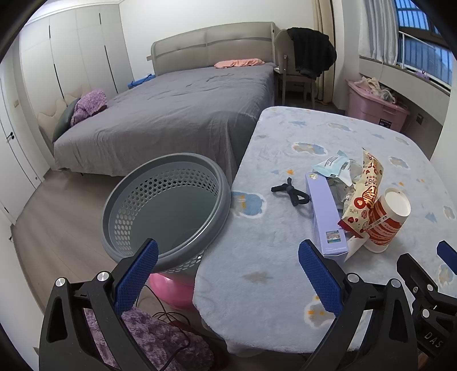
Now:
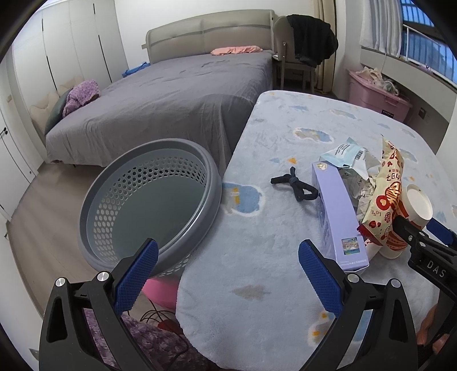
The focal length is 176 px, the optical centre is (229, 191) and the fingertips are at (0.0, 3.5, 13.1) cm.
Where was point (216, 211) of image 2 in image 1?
[226, 214]
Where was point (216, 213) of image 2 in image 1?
[226, 216]
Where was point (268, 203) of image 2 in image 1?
[269, 207]
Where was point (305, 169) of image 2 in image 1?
[301, 178]
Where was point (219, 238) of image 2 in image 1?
[230, 235]
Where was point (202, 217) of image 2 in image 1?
[215, 219]
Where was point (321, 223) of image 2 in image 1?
[312, 222]
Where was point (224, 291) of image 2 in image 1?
[235, 277]
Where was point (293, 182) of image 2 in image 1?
[290, 190]
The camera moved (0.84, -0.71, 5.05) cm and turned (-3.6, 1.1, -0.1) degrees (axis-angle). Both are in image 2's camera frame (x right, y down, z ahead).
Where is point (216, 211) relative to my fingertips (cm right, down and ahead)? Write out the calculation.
Match in image 1: (226, 214)
Lens distortion: small
Corrected for the turn = (226, 214) rotated by (3.6, -1.1, 0.1) degrees = (223, 203)
Disparity in y = 203 - 211 = -8 px, too small to triangulate
Depth ≈ 21.7 cm
Right of the camera = (x - centre x) × depth / focal length = (216 - 229) × 21.7 / 176 = -1.6 cm
Down from the camera = (y - centre y) × depth / focal length = (211 - 191) × 21.7 / 176 = 2.5 cm
Offset = (right, down, depth) - fingertips = (-1.6, 2.5, 21.7) - (0.0, 3.5, 13.1) = (-1.6, -1.0, 8.6) cm
Between the fingers? no
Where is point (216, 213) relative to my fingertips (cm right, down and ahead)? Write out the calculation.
Match in image 1: (226, 216)
Lens distortion: small
Corrected for the turn = (226, 216) rotated by (3.6, -1.1, 0.1) degrees = (223, 205)
Disparity in y = 205 - 213 = -8 px, too small to triangulate
Depth ≈ 21.6 cm
Right of the camera = (x - centre x) × depth / focal length = (216 - 229) × 21.6 / 176 = -1.6 cm
Down from the camera = (y - centre y) × depth / focal length = (213 - 191) × 21.6 / 176 = 2.7 cm
Offset = (right, down, depth) - fingertips = (-1.6, 2.7, 21.6) - (0.0, 3.5, 13.1) = (-1.6, -0.8, 8.5) cm
Between the fingers? no
